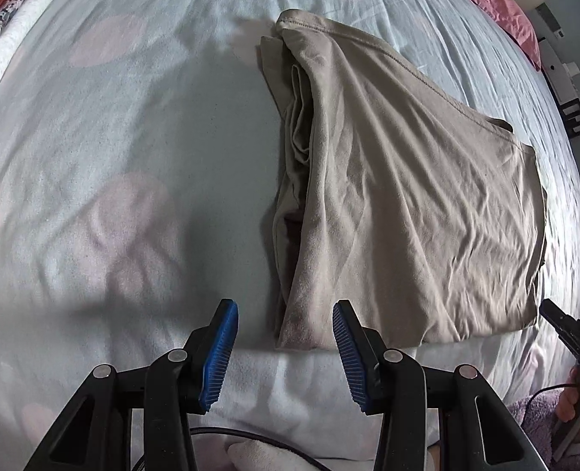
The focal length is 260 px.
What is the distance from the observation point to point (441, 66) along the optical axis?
247mm

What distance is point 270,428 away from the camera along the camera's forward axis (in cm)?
14.5

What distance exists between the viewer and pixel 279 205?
15.2 cm

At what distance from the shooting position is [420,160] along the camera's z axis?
0.635ft

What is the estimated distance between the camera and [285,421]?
0.487 ft

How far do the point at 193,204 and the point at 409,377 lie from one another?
136 mm

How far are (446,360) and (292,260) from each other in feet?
0.601

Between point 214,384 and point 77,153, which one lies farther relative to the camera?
point 77,153

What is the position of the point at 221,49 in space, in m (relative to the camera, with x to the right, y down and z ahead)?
(-0.052, -0.144, 0.162)

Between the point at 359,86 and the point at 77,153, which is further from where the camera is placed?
the point at 359,86

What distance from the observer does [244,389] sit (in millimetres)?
142

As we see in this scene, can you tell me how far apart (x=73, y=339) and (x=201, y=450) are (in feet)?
0.365

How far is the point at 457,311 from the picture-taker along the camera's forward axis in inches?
7.62

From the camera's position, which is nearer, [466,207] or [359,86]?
[359,86]

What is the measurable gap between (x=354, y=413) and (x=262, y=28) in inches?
12.81

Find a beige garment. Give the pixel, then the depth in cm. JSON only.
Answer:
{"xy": [404, 186], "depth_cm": 18.3}

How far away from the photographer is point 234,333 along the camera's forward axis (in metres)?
0.113

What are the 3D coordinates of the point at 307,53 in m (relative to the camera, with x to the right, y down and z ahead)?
(0.013, -0.128, 0.153)
